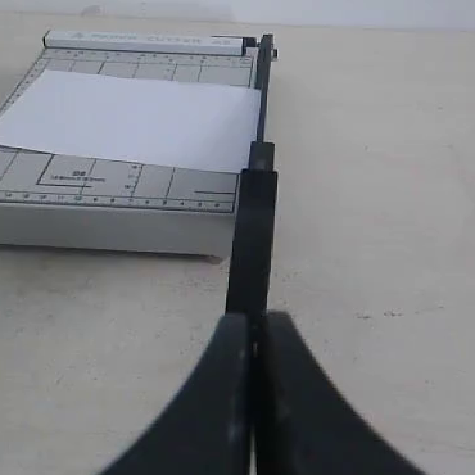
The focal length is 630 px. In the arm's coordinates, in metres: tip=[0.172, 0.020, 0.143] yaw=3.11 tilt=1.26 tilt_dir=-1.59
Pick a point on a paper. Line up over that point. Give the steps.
Paper: at (199, 126)
Where the gripper would land: below the picture
Error right in the picture ≈ -0.038 m
Error up in the picture ≈ 0.292 m
Picture right, in the arm's axes = (cos(yaw), sin(yaw)) = (cos(3.11), sin(3.11)) = (-1.000, 0.032)
Picture up, in the arm's axes = (-sin(yaw), cos(yaw)) = (-0.032, -1.000)
Move = error right * picture right + error up * picture up = -0.038 * (-1.000, 0.032) + 0.292 * (-0.032, -1.000) = (0.029, -0.293) m
New position = tip + move = (0.172, 0.020) + (0.029, -0.293) = (0.201, -0.273) m
Length of the move = sqrt(0.029^2 + (-0.293)^2) = 0.294 m
Lined up before moving (within 0.02 m)? 0.294 >= 0.02, so no
